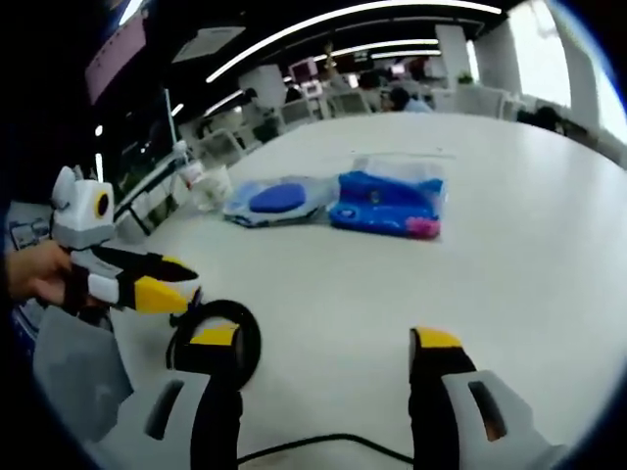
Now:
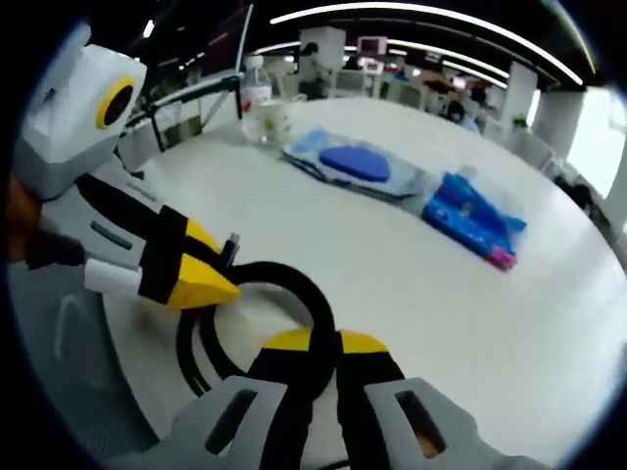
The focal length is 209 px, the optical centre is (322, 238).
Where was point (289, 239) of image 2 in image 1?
[226, 282]
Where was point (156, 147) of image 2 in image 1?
[142, 232]
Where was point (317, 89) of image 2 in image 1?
[272, 129]
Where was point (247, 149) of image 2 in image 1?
[198, 219]
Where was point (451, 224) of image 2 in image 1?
[357, 219]
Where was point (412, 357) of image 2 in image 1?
[318, 351]
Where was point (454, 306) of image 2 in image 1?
[362, 296]
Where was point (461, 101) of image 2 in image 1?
[403, 86]
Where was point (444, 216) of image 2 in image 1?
[351, 215]
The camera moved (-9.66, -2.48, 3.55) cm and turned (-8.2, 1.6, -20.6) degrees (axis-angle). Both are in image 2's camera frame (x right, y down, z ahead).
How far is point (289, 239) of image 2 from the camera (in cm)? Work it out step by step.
In image 1: (226, 282)
Lens distortion: too large to triangulate
Depth by eye ≈ 19.2 cm
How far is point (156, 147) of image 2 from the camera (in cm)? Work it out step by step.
In image 1: (142, 232)
Lens distortion: too large to triangulate
Depth by eye ≈ 109.0 cm
